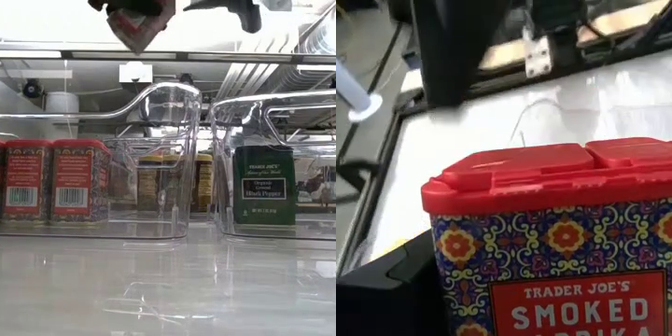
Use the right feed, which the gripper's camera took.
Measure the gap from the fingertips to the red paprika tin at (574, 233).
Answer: About 4.9 centimeters
